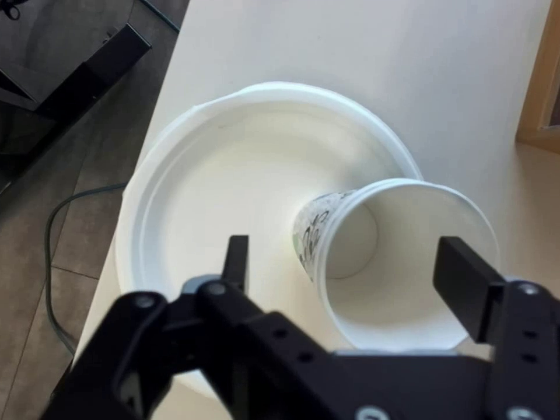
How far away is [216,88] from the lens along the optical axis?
29.4 cm

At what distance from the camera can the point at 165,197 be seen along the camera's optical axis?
287mm

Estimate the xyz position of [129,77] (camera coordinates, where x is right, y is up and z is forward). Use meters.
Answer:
(-0.381, 0.335, 1.070)

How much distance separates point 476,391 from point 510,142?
0.306 metres

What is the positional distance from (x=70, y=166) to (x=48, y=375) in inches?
22.13

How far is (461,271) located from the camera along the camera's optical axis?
0.485 ft

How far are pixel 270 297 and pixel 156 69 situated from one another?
929 mm

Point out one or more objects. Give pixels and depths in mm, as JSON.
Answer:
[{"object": "white plate", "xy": [214, 198], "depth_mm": 297}]

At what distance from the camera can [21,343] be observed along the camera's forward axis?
43.02 inches

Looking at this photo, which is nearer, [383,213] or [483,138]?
[383,213]

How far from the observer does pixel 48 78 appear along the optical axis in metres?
1.036

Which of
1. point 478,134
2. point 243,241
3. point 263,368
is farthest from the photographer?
point 478,134

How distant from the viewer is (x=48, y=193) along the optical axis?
3.489 ft

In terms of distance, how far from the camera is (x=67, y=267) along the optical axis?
109.4 centimetres

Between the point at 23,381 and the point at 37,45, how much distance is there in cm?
86.3

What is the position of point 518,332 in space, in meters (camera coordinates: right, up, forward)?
(0.052, -0.027, 0.096)

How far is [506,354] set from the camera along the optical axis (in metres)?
0.088

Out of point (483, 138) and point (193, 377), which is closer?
point (193, 377)
